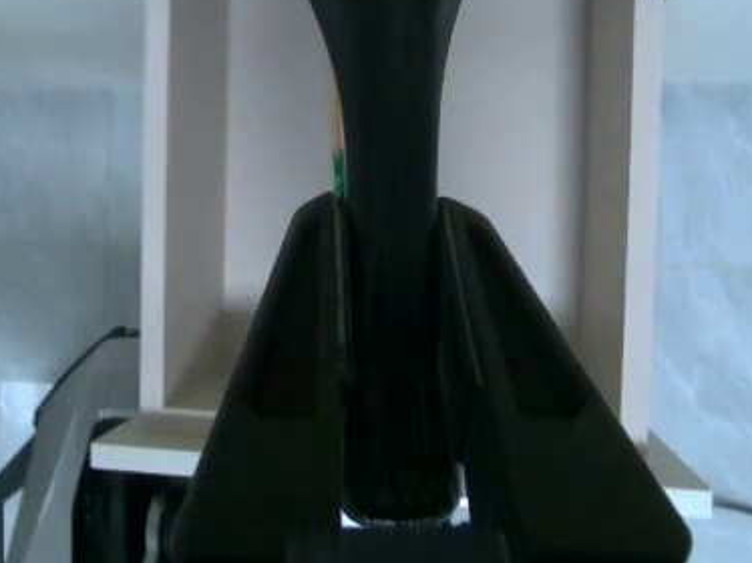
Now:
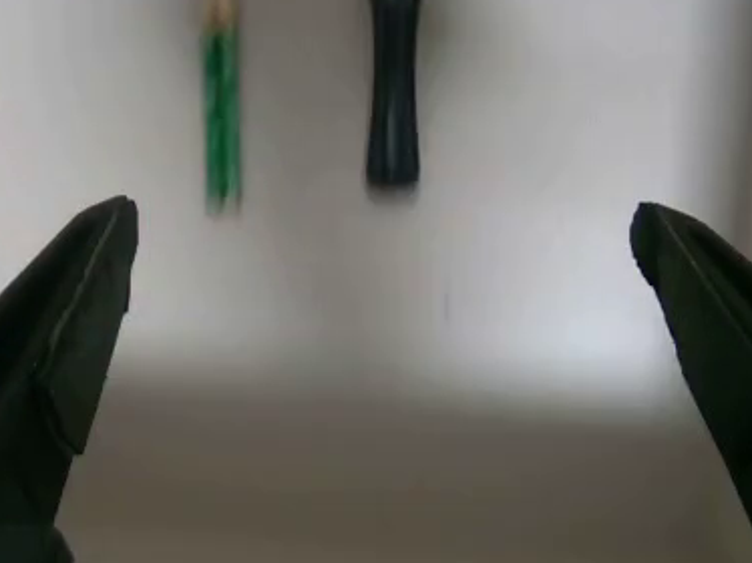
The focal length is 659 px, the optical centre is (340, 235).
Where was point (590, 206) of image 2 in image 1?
[512, 238]
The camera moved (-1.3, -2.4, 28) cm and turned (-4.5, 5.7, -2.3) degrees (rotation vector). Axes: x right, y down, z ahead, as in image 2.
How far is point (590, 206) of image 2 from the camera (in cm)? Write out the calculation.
Match in image 1: (512, 238)
Lens distortion: small
With the camera's turn undone = (512, 238) rotated by (4.5, -5.7, 2.3) degrees = (445, 192)
Disparity in x = 445 - 590 = -145 px
Pixels from centre = 445 - 340 = 105 px
Depth = (focal length · move right - pixels from centre · move ahead) / disparity = (659 · (-1.3) - 105 · 28) / (-145) = (-856.7 - 2940) / (-145) = -3796.7 / (-145) = 26.2 cm
